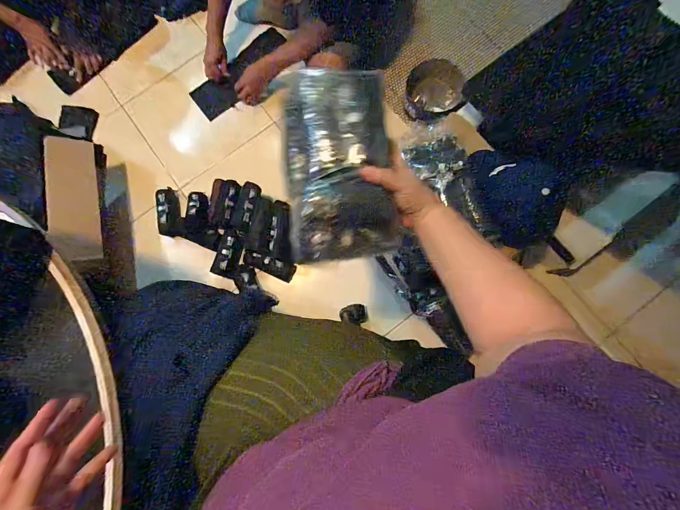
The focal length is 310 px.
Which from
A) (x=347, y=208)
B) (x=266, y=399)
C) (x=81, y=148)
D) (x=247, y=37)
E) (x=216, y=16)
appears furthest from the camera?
(x=247, y=37)

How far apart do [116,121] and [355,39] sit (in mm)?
845

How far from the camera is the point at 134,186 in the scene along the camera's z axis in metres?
1.05

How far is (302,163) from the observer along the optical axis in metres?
0.45

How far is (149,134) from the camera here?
1.10 m

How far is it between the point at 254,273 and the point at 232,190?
26.3cm

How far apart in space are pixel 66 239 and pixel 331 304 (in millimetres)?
751

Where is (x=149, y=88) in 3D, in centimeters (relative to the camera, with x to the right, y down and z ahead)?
(-68.8, -60.3, 111.3)

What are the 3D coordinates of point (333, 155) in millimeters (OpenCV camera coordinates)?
(-9, -138, 426)

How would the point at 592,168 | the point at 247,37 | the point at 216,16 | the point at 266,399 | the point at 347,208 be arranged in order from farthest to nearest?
the point at 247,37, the point at 216,16, the point at 592,168, the point at 347,208, the point at 266,399

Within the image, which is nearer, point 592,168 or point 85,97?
point 592,168

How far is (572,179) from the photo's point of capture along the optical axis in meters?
0.74

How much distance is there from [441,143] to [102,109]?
1.14 meters

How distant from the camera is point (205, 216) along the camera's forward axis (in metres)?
0.95

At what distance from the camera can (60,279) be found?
0.45 meters

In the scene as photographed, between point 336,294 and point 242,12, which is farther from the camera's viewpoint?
point 242,12

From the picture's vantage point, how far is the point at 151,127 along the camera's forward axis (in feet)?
3.62

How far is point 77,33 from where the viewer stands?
3.321 feet

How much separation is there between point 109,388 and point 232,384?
19.4cm

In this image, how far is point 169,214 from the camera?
0.99 metres

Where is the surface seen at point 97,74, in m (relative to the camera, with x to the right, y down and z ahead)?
(-0.863, -0.644, 1.094)

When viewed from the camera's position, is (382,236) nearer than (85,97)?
Yes

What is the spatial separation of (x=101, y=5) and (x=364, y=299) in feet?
4.25
